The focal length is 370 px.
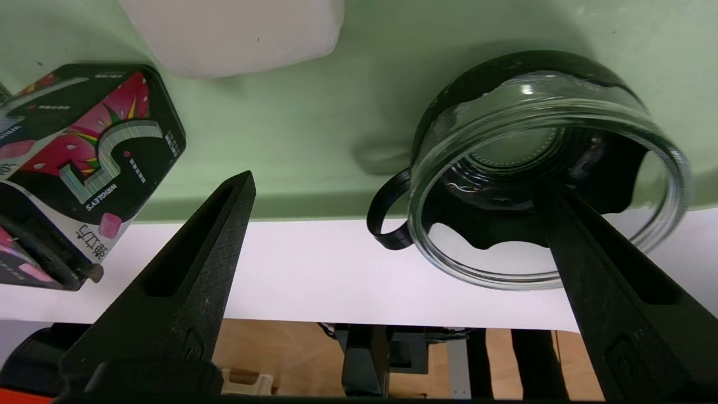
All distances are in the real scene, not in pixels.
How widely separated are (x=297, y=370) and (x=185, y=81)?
2.199 m

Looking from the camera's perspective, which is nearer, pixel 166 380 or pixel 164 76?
pixel 166 380

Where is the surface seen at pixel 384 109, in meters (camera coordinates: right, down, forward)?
(0.009, -0.038, 0.144)

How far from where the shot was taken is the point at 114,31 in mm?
136

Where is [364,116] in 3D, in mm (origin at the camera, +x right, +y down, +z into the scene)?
(1, -36, 148)

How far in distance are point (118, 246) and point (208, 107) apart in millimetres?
158

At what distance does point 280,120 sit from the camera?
0.155 meters

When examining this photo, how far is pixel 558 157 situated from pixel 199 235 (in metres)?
0.127

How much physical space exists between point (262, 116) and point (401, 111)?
5.9cm

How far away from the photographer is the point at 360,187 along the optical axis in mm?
177

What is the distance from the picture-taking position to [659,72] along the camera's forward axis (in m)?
0.120

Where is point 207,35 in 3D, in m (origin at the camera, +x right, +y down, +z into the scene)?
(-0.045, -0.049, 0.104)

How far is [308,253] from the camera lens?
0.745 ft

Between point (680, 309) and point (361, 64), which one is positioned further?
point (361, 64)

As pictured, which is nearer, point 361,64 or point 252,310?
point 361,64

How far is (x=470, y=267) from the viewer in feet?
0.451

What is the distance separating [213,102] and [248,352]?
6.911 ft

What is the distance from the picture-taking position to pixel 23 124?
4.33 inches

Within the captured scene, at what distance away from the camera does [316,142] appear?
0.161 meters

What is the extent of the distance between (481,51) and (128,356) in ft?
0.420

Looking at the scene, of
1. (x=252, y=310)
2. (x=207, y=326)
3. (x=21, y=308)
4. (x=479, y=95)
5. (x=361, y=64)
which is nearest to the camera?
(x=207, y=326)

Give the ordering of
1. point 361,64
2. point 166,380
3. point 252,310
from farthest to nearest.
point 252,310
point 361,64
point 166,380

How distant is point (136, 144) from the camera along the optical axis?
13.1 cm
